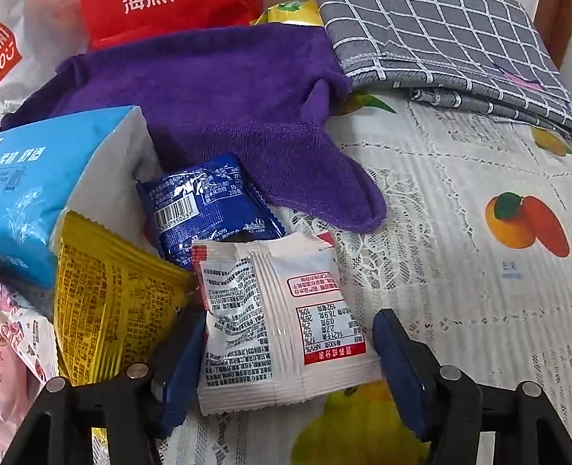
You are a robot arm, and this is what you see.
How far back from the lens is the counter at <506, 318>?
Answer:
11.6 cm.
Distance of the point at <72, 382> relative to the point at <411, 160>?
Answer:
21.7 cm.
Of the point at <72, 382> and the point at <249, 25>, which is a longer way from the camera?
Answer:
The point at <249, 25>.
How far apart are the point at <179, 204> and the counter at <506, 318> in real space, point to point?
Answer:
17.3 cm.
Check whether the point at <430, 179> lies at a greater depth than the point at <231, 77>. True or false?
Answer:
False.
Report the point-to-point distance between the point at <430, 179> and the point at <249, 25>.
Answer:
25.1 cm.
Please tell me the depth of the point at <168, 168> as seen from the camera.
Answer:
16.5 cm.
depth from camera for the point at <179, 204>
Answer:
13.6 cm.
